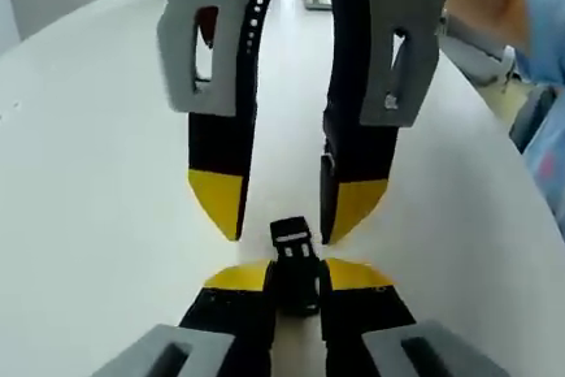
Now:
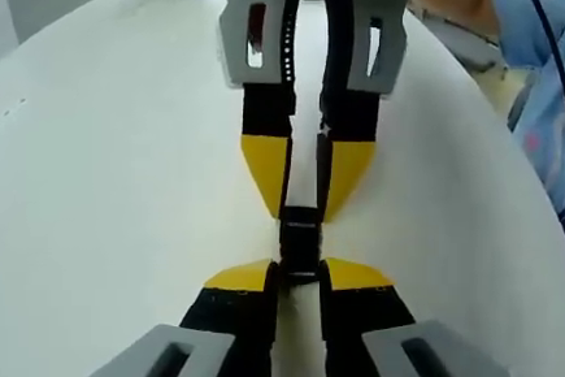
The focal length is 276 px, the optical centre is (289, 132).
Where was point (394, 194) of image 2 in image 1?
[401, 225]
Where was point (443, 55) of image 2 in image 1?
[450, 70]
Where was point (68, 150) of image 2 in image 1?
[56, 161]
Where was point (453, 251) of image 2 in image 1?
[462, 286]
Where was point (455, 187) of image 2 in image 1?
[465, 217]
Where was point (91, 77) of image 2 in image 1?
[85, 83]
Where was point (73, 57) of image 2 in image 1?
[69, 61]
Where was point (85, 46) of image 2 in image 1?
[81, 49]
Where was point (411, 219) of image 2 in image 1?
[419, 252]
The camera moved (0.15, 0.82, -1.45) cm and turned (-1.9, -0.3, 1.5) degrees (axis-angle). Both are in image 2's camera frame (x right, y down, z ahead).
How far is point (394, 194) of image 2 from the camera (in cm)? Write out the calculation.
Match in image 1: (401, 225)
Lens distortion: too large to triangulate
Depth by eye ≈ 15.1 cm
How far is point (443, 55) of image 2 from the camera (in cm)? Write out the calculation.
Match in image 1: (450, 70)
Lens distortion: too large to triangulate
Depth by eye ≈ 30.5 cm
